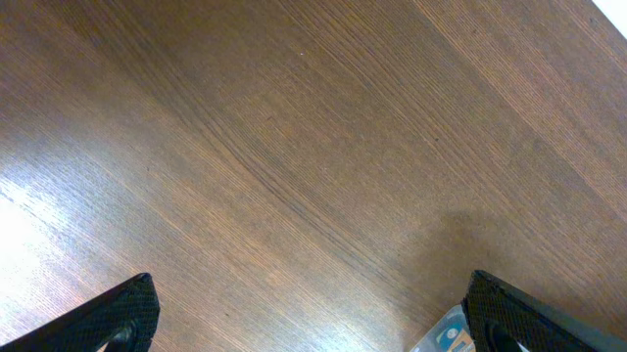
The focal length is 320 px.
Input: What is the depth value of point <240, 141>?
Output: 36.8 cm or so.
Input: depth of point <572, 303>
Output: About 41.5 cm.
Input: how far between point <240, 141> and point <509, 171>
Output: I get 32.9 cm.
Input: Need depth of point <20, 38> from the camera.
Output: I'd say 34.4 cm.
